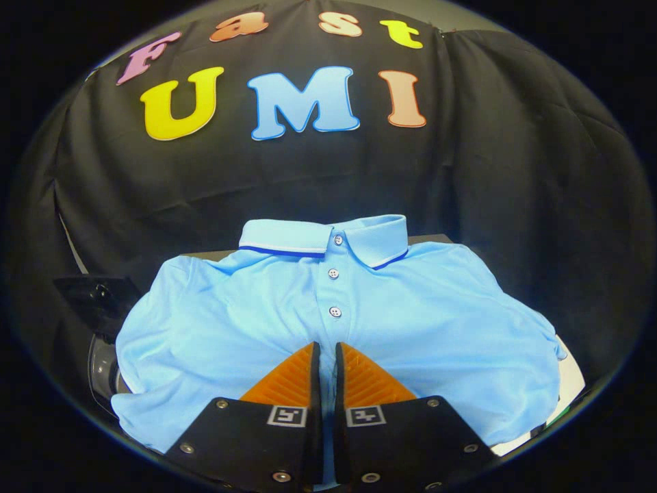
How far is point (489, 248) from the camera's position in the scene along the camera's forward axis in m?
0.693

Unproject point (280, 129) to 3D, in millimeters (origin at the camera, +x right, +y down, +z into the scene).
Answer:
(-157, -440, 631)

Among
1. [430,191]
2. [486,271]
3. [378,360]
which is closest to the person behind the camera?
[378,360]

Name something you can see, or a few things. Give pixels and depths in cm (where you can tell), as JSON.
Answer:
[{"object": "light blue polo shirt", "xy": [369, 308], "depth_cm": 16.2}, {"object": "table", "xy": [564, 387]}]

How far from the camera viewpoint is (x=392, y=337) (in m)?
0.138

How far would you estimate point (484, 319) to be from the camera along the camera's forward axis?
0.133 meters

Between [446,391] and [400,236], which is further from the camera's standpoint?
[400,236]

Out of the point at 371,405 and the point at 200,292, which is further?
the point at 200,292

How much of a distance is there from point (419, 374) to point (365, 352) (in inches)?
1.59

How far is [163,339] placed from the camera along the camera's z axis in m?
0.129

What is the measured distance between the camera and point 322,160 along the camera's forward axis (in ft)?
2.308

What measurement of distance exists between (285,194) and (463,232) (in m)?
0.702

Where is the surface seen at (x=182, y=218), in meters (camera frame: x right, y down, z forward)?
(-0.527, -0.121, 0.683)

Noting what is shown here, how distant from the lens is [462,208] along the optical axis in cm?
76.3

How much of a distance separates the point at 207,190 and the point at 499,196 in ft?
3.374

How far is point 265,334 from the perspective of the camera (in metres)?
0.147

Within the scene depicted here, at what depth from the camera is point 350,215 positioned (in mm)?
818

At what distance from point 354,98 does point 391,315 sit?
0.783m
